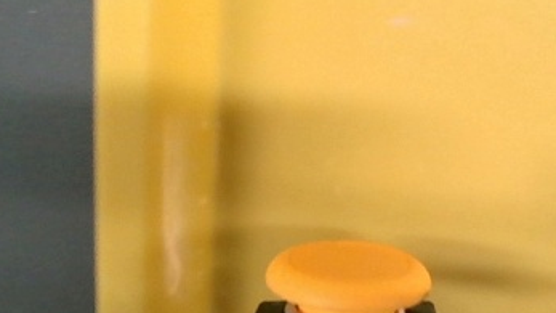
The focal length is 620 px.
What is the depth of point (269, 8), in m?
0.18
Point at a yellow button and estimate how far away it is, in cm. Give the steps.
Location: (345, 284)
Opposite edges: (269, 286), (430, 286)
Size in pixels = 430 - 269 = 161 px
True size ≈ 3.7 cm
Depth = focal length * true size / size in pixels = 620 * 3.7 / 161 = 14.2 cm
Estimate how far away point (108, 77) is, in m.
0.16
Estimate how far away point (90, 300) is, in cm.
20.9
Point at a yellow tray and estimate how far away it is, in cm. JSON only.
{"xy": [523, 16], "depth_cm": 17.9}
